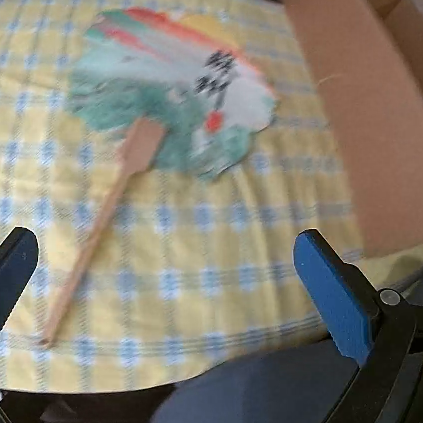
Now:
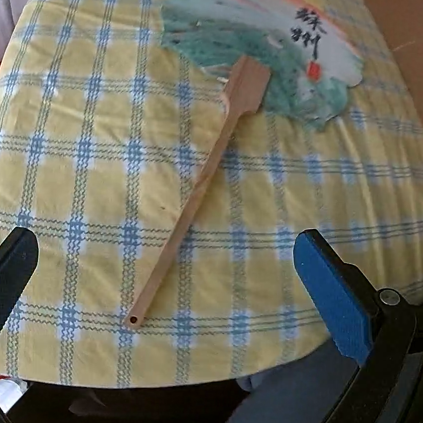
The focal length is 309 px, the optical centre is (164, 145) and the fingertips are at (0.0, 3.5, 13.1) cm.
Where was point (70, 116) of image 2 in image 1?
out of view
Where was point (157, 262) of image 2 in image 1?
[58, 299]
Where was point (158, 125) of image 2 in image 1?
[61, 187]
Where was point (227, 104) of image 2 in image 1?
[120, 165]
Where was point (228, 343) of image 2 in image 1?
[120, 363]
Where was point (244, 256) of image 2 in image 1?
[131, 295]
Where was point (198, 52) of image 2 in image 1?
[99, 115]
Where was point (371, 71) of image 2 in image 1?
[286, 110]
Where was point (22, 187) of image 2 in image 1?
out of view
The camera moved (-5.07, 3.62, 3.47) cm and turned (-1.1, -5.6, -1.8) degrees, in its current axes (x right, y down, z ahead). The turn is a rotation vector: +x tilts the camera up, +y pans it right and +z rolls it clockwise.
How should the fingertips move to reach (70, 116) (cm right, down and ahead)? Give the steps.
In image 1: out of view, so can't triangulate
Depth ≈ 18.5 cm
Right of the camera ≈ -5.8 cm
Down from the camera ≈ -1.8 cm
Offset = (right, down, depth) - fingertips = (-5.8, -1.8, 18.5) - (0.0, 3.5, 13.1) = (-5.8, -5.3, 5.4) cm
Between the fingers? no
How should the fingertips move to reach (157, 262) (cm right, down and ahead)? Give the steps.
In image 1: (58, 299)
Lens distortion: too large to triangulate
Depth ≈ 15.4 cm
Right of the camera ≈ -0.3 cm
Down from the camera ≈ 6.1 cm
Offset = (right, down, depth) - fingertips = (-0.3, 6.1, 15.4) - (0.0, 3.5, 13.1) = (-0.3, 2.6, 2.3) cm
Between the fingers? no
